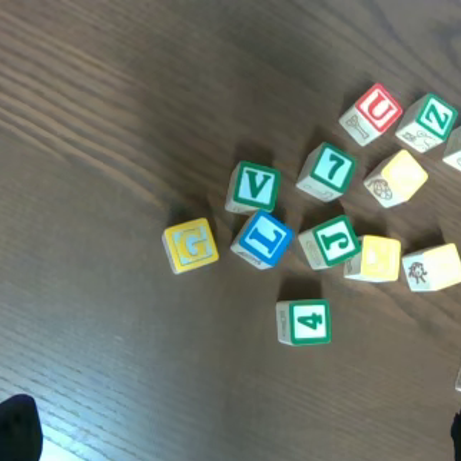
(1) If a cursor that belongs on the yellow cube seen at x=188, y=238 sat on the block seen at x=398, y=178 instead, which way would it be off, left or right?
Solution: right
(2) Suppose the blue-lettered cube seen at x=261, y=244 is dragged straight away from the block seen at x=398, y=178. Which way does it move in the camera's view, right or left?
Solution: left
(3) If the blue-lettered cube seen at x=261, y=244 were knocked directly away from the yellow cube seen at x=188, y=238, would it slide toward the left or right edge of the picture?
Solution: right
